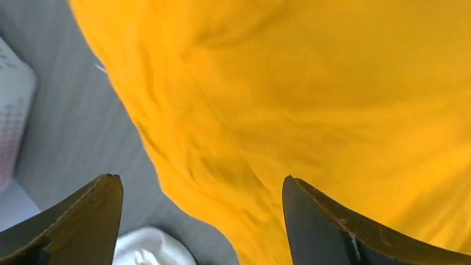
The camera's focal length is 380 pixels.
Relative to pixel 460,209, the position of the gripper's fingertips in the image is higher.
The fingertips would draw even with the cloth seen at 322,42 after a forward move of 7.5 cm.
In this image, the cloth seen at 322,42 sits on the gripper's right.
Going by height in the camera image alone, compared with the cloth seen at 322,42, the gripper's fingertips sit lower.
